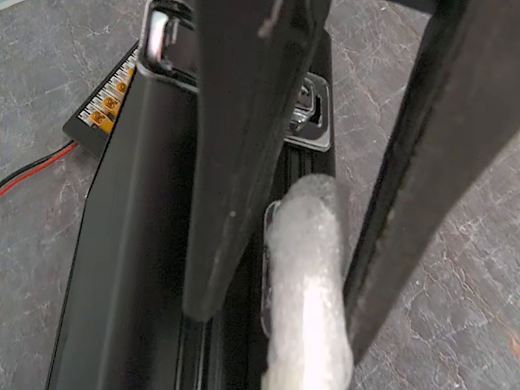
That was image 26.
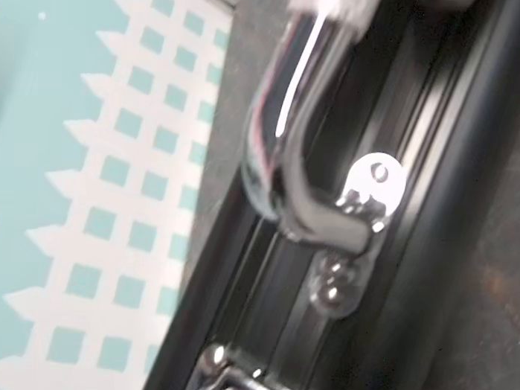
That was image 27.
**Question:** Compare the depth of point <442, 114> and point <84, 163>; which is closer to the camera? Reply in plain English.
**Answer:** In the comparison between point <442, 114> and point <84, 163>, the closer to the camera is point <442, 114>.

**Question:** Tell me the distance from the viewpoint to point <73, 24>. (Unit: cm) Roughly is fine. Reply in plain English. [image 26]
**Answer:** From where the picture was taken, point <73, 24> is about 49 cm away.

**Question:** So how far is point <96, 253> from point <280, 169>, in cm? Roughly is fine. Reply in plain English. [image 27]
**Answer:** The Euclidean distance from point <96, 253> to point <280, 169> measures 52 cm.

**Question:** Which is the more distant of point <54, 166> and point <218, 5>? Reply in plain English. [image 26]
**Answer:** Checking point <54, 166> against point <218, 5>, the farther from the camera turns out to be point <54, 166>.

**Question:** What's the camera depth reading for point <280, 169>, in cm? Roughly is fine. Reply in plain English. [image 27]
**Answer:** Point <280, 169> is at a depth of 9 cm.

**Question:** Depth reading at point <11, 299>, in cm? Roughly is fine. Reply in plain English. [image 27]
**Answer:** In camera coordinates, point <11, 299> has a depth of 52 cm.

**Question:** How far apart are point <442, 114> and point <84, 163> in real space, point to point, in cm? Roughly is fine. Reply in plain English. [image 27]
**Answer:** Measured point to point, point <442, 114> and point <84, 163> are 53 cm apart.

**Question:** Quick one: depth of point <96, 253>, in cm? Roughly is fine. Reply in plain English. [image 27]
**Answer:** The depth of point <96, 253> is 57 cm.

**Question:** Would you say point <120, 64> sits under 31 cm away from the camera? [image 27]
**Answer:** no

